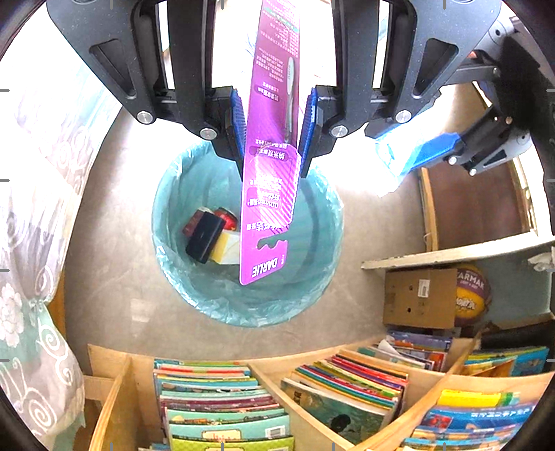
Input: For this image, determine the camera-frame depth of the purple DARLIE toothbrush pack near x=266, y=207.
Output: The distance between the lens and the purple DARLIE toothbrush pack near x=266, y=207 is 0.105 m.
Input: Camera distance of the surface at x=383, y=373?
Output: The range from the camera to the surface at x=383, y=373 is 0.368 m.
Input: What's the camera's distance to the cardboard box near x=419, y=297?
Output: Measured from the camera, the cardboard box near x=419, y=297 is 0.538 m away.
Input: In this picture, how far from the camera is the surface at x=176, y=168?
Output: The camera depth at the surface at x=176, y=168 is 0.203 m.
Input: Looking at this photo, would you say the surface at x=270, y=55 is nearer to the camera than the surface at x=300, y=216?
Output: yes
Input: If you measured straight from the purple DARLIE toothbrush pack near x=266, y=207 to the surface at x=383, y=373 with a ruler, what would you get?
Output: In the real scene, the purple DARLIE toothbrush pack near x=266, y=207 and the surface at x=383, y=373 are separated by 0.520 m, point to point.
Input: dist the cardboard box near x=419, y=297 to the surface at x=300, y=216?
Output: As the crow flies, the cardboard box near x=419, y=297 to the surface at x=300, y=216 is 0.524 m.
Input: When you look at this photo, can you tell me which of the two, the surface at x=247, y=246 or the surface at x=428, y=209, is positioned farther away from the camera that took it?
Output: Ranking the surface at x=247, y=246 and the surface at x=428, y=209 by depth, the farther comes out as the surface at x=428, y=209.
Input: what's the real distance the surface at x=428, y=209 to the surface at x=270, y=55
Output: distance from the surface at x=428, y=209 to the surface at x=270, y=55 is roughly 1.046 m
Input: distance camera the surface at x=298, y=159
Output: Measured from the camera, the surface at x=298, y=159 is 0.099 m away.
